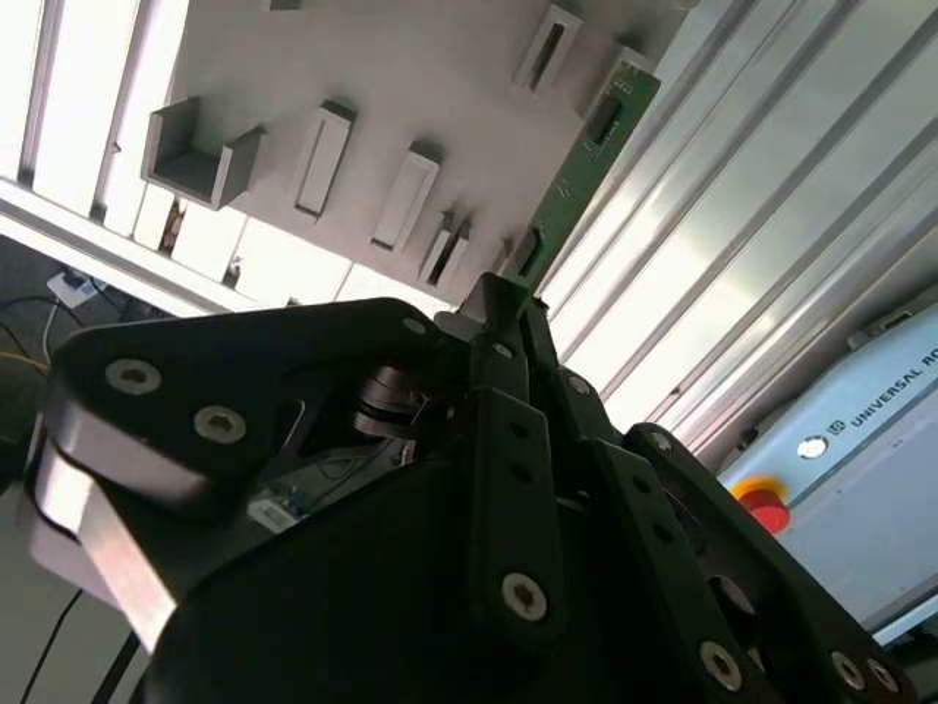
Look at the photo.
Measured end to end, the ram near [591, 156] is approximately 6 centimeters.
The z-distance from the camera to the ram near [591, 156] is 16 centimeters.
